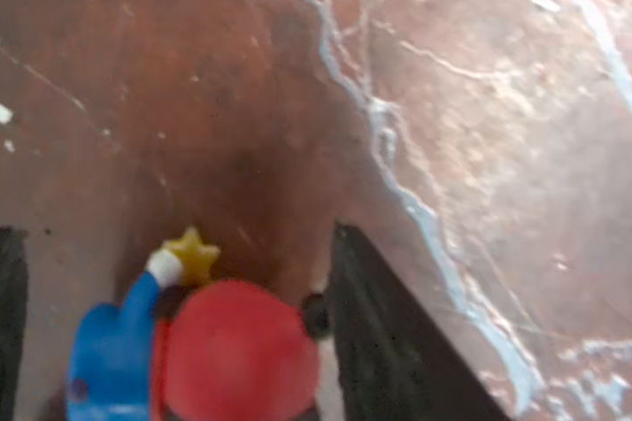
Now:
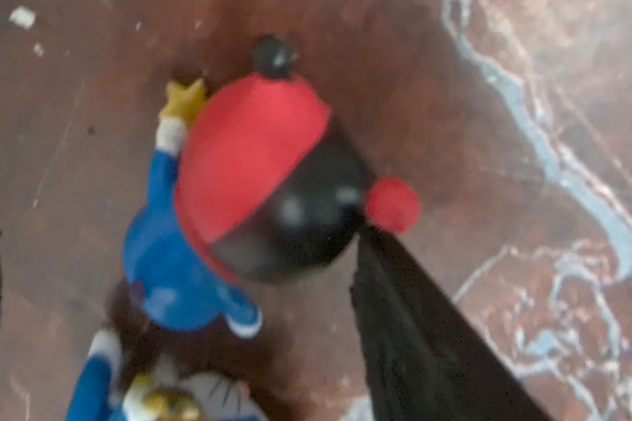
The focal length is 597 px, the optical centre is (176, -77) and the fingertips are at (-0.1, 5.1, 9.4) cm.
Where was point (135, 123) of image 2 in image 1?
[91, 227]
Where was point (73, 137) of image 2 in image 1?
[28, 236]
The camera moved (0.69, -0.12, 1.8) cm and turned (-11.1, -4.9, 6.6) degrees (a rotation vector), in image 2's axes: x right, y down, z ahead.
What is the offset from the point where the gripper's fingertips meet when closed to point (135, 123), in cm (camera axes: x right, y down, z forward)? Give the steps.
Match in image 1: (91, 227)
Lens distortion: small
Corrected for the turn = (91, 227) rotated by (11.1, 4.9, -6.6) degrees = (173, 96)
Disparity in x = 173 - 135 = 38 px
Pixels from centre = 173 - 176 = -3 px
Depth = (focal length · move right - pixels from centre · move ahead) / disparity = (597 · 0.69 - (-3) · 1.8) / 38 = (411.93 - (-5.4)) / 38 = 417.33 / 38 = 11.0 cm
Right of the camera ≈ -0.8 cm
Down from the camera ≈ 3.5 cm
From the fingertips = (right, down, depth) - fingertips = (-0.8, 3.5, 11.0) - (-0.1, 5.1, 9.4) = (-0.7, -1.6, 1.6) cm
Between the fingers? no
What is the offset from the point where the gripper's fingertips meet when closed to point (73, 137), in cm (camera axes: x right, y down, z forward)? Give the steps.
Match in image 1: (28, 236)
Lens distortion: small
Corrected for the turn = (28, 236) rotated by (11.1, 4.9, -6.6) degrees = (118, 108)
Disparity in x = 118 - 73 = 45 px
Pixels from centre = 118 - 176 = -58 px
Depth = (focal length · move right - pixels from centre · move ahead) / disparity = (597 · 0.69 - (-58) · 1.8) / 45 = (411.93 - (-104.4)) / 45 = 516.33 / 45 = 11.5 cm
Right of the camera ≈ -2.0 cm
Down from the camera ≈ 3.9 cm
From the fingertips = (right, down, depth) - fingertips = (-2.0, 3.9, 11.5) - (-0.1, 5.1, 9.4) = (-1.9, -1.2, 2.1) cm
Between the fingers? no
